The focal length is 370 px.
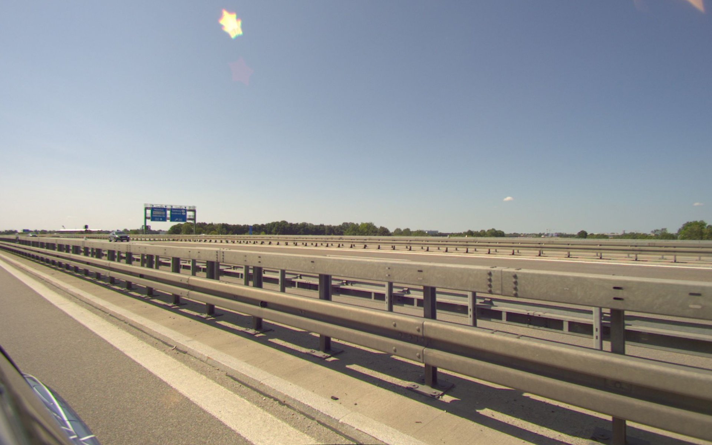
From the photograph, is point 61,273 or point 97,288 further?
point 61,273

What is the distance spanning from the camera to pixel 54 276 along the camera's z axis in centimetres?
1137

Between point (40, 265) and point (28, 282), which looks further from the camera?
point (40, 265)

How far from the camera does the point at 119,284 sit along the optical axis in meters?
9.36

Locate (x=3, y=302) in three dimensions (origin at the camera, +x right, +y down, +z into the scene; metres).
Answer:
(-7.12, 1.62, 7.60)

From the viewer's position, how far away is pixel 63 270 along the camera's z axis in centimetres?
1286

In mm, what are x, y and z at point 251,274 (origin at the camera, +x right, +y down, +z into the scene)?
(-2182, 1144, 8171)

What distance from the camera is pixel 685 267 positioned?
14.1 metres

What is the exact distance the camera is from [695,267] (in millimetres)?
14317

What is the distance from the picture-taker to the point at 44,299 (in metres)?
7.97

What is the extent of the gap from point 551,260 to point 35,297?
19.2 meters

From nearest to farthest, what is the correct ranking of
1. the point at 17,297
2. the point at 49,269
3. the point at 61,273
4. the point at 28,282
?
the point at 17,297, the point at 28,282, the point at 61,273, the point at 49,269

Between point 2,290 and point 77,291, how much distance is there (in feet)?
8.57

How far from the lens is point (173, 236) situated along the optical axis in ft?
184

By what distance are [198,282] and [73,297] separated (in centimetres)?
442

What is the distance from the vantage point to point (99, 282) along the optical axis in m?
9.87

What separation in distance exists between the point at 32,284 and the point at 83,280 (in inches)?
50.4

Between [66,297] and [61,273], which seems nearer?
[66,297]

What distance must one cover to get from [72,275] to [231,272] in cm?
643

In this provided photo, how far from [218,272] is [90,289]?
9.54ft

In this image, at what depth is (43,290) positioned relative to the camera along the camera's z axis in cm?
919

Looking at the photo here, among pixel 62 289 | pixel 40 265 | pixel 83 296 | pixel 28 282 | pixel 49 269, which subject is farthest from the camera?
pixel 40 265

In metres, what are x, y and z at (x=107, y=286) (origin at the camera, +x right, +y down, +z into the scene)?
(-5.99, 1.57, 9.11)
